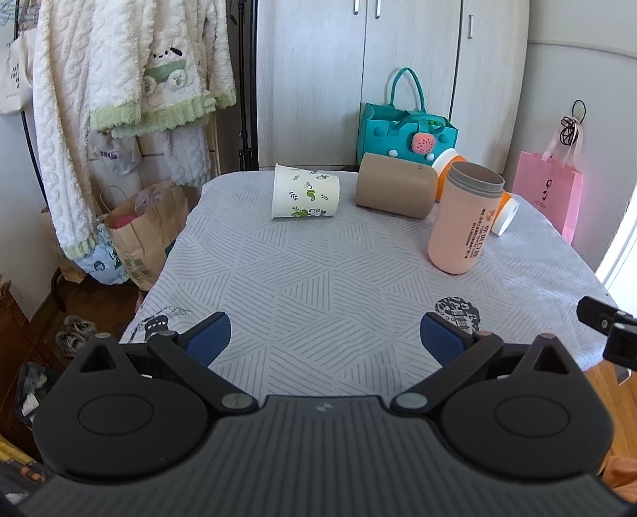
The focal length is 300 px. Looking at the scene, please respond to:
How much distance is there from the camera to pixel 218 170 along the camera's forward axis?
1.123 meters

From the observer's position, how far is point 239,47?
0.863m

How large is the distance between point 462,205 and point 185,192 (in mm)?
1000

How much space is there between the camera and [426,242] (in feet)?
1.181

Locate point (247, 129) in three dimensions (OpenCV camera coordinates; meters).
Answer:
(-0.293, -0.455, 1.064)

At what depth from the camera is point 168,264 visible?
0.284m

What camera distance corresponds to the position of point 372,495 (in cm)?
3.5

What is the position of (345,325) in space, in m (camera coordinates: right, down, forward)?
(0.019, 0.068, 0.248)

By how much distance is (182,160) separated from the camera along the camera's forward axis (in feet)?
2.992

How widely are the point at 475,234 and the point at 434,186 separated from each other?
4.74 inches

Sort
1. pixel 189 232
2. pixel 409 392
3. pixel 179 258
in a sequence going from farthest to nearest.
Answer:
pixel 189 232 > pixel 179 258 > pixel 409 392

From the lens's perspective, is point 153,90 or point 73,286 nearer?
point 153,90

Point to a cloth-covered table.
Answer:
(318,286)

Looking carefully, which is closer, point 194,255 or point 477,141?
point 194,255

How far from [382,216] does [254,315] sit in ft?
0.759

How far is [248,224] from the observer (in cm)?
36.7

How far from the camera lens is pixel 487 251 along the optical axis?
34.6 centimetres

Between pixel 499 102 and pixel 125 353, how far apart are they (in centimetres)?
132.3
